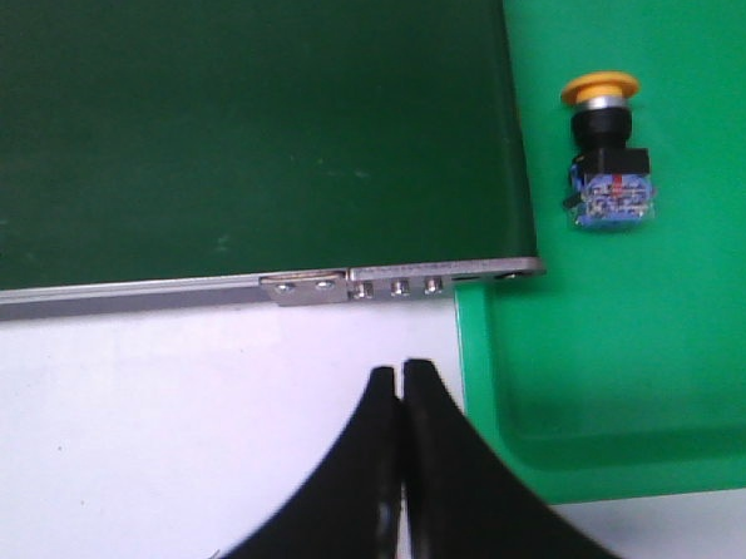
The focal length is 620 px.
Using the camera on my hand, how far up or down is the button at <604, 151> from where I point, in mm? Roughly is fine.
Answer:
7 mm up.
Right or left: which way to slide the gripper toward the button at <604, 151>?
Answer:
Right.
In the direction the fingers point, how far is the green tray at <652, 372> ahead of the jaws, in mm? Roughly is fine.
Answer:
168 mm.
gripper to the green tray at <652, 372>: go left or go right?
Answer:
Right.
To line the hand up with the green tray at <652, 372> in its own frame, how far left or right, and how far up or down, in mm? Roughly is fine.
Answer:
122 mm right / 96 mm down.
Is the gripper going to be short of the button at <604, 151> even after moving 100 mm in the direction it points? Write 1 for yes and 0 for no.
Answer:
1
